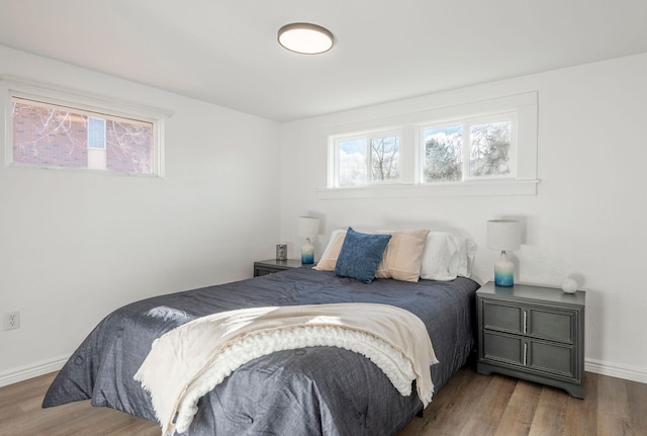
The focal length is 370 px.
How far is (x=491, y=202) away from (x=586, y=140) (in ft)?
2.67

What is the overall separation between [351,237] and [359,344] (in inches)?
67.8

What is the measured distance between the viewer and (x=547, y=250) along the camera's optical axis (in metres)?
2.98

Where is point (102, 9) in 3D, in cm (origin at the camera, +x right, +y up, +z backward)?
(-123, 116, -208)

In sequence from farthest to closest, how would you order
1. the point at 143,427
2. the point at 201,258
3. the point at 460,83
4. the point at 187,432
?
1. the point at 201,258
2. the point at 460,83
3. the point at 143,427
4. the point at 187,432

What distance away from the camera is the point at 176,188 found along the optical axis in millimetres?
3609

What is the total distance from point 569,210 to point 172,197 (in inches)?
135

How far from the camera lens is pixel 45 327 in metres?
2.79

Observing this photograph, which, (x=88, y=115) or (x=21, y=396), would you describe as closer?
(x=21, y=396)

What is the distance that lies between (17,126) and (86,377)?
6.15 feet

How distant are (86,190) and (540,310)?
11.5 ft

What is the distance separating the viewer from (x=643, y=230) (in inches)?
104

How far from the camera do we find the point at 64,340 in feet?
9.47

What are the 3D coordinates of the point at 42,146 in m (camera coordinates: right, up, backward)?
(-2.12, 0.54, -2.83)

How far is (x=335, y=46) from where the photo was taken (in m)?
2.52

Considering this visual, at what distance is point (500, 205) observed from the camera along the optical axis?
10.4 ft

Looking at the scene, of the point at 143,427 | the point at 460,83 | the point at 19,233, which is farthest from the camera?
the point at 460,83

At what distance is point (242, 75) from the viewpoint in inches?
121

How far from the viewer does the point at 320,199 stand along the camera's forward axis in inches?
173

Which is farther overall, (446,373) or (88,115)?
(88,115)

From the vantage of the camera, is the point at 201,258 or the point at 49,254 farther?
the point at 201,258

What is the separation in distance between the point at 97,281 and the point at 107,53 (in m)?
1.77

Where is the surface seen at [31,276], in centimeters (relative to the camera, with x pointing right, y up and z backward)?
(-213, -43, -272)
